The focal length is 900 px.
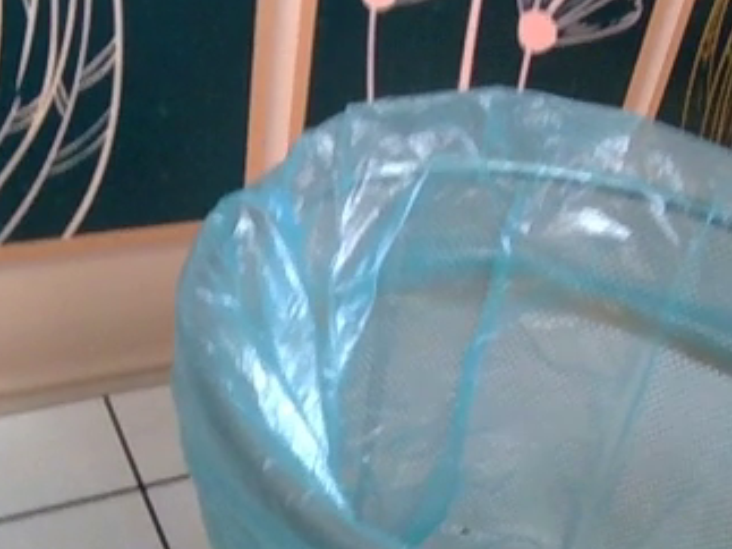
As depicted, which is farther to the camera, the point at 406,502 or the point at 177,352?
the point at 406,502

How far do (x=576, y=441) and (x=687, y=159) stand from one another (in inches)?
5.83

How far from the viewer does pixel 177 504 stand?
573mm

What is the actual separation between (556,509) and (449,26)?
0.373 m

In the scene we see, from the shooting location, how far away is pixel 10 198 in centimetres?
58.7

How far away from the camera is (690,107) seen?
84.6cm

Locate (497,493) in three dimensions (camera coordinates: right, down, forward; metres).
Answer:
(0.070, 0.117, 0.476)

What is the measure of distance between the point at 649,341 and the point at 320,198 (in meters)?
0.174

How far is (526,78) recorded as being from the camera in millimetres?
738

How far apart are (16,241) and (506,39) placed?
1.295 ft

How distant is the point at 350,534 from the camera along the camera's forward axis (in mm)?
205

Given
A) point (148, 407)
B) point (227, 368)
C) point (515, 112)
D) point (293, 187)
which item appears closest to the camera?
point (227, 368)

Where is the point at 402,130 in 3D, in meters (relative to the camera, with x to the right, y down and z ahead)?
(0.015, -0.058, 0.373)

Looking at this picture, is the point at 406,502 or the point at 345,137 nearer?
the point at 345,137

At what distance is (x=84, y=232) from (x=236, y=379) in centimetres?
40.7

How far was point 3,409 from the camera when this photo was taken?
0.632 meters

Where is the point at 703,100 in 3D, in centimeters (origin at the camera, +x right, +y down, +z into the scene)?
(31.2, -15.9, 85.1)

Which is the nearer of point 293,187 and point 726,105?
point 293,187

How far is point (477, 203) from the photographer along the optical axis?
0.395m

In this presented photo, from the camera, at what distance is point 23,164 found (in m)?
0.580

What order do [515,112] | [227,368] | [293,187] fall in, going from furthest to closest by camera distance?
[515,112]
[293,187]
[227,368]

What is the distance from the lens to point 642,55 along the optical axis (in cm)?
78.4

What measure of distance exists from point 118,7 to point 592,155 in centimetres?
32.0
